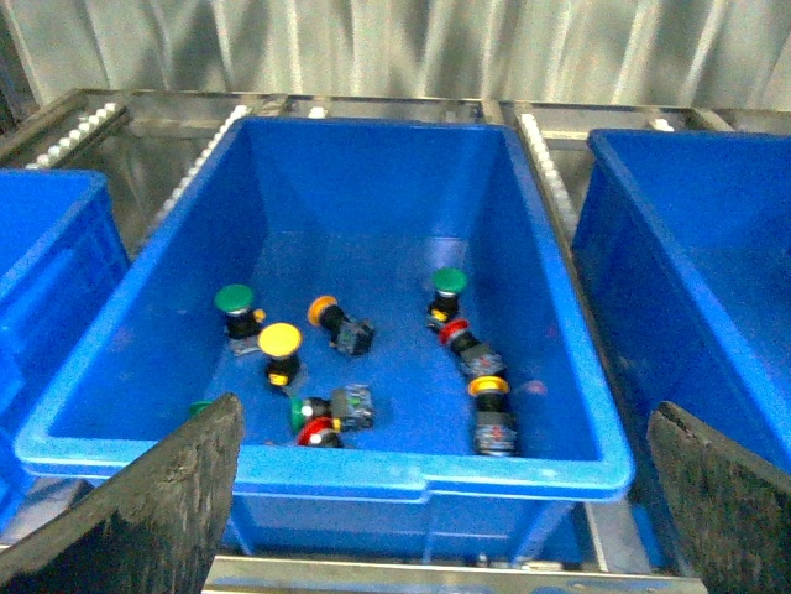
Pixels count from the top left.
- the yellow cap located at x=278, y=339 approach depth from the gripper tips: 0.336 metres
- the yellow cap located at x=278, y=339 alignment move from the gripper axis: left by 0.125 metres and down by 0.210 metres
